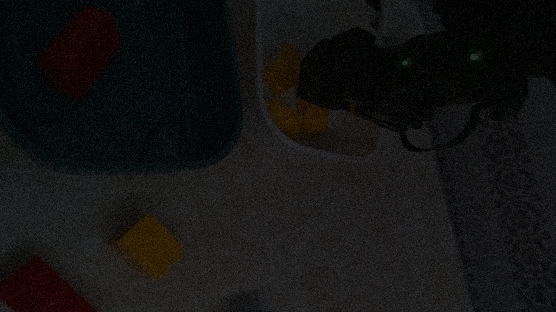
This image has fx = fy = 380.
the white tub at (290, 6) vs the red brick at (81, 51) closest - the red brick
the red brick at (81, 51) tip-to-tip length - 6.9 cm
